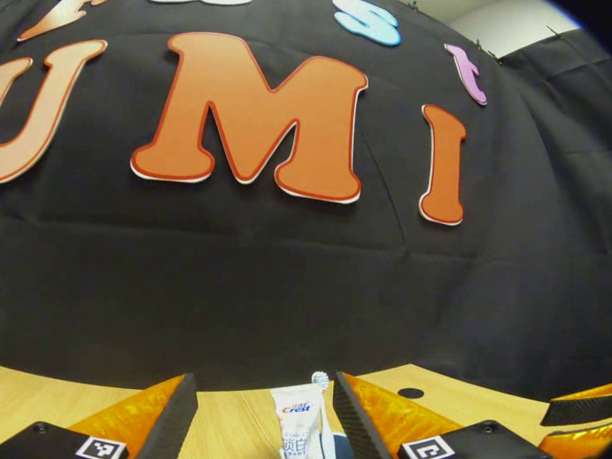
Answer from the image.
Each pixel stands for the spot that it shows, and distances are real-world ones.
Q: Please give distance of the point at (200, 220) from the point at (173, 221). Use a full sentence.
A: A straight line from the point at (200, 220) to the point at (173, 221) would be 4.3 cm long.
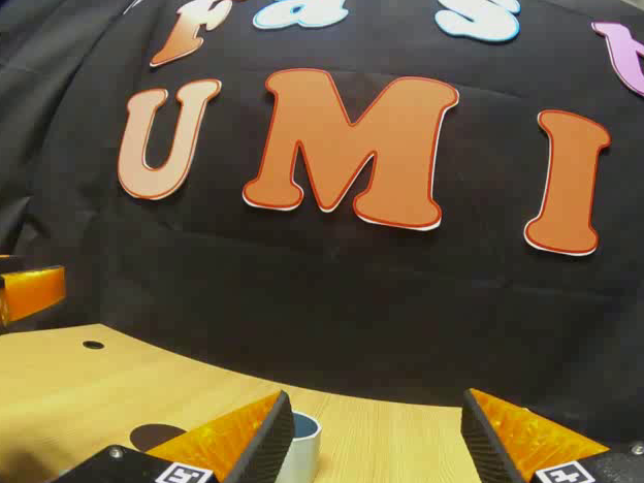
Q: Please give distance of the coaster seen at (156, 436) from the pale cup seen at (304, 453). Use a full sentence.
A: A straight line from the coaster seen at (156, 436) to the pale cup seen at (304, 453) would be 26.3 cm long.
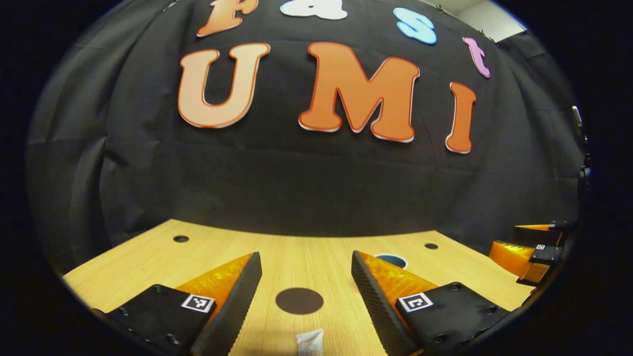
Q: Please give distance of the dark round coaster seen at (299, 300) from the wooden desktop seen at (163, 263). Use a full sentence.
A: A straight line from the dark round coaster seen at (299, 300) to the wooden desktop seen at (163, 263) would be 32.5 cm long.
